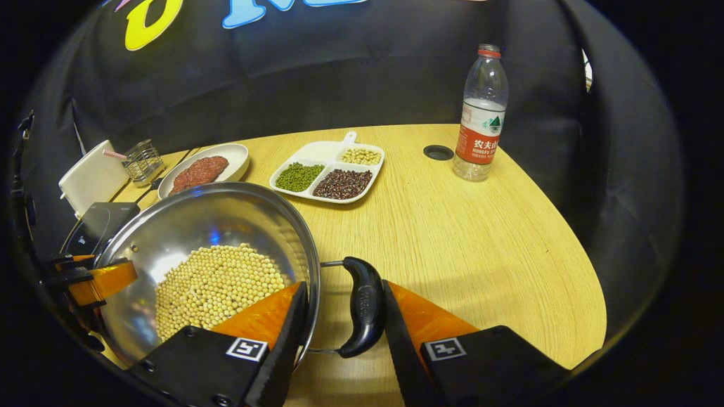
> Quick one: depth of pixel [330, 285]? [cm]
21.2
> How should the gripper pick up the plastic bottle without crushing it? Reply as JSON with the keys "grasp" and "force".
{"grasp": "around the sides of the body, keeping it upright", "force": "gentle"}
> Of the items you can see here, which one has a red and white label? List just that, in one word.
Bottle
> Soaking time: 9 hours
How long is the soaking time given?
9 hours
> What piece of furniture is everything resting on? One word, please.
Table
